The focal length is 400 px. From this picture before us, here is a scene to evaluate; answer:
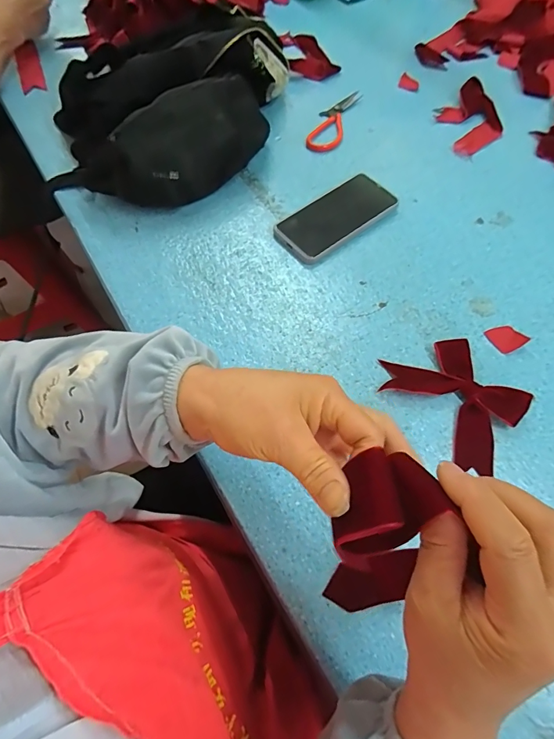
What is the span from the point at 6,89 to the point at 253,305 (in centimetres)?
59.9

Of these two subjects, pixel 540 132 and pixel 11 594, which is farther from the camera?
pixel 540 132

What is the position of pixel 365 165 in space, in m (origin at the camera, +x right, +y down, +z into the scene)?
(0.129, -0.297, 0.580)

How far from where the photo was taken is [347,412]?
0.733 feet

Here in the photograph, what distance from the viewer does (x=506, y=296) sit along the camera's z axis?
1.572 ft

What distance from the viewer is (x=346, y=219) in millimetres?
514

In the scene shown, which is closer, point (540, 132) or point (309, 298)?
point (309, 298)

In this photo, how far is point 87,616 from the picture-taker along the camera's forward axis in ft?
0.72

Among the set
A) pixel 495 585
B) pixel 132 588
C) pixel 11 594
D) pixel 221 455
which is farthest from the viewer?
pixel 221 455

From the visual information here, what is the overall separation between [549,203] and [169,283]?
529mm

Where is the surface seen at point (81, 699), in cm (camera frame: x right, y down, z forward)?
(-9.4, 15.8, 19.0)

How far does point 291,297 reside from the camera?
478 mm

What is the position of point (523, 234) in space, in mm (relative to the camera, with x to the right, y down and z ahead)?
(326, -179, 526)

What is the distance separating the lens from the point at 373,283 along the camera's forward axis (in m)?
0.49

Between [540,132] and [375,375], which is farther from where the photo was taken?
[540,132]

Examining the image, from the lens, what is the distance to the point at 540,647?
0.15 meters

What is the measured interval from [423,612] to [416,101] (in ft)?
2.46

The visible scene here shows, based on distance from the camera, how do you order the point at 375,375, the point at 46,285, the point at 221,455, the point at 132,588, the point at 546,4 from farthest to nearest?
1. the point at 46,285
2. the point at 546,4
3. the point at 375,375
4. the point at 221,455
5. the point at 132,588

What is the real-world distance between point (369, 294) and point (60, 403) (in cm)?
35.2

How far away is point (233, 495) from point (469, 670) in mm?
239

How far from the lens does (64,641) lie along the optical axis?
20.3cm

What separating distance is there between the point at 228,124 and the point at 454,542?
0.52m

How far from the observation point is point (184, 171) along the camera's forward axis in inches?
20.12
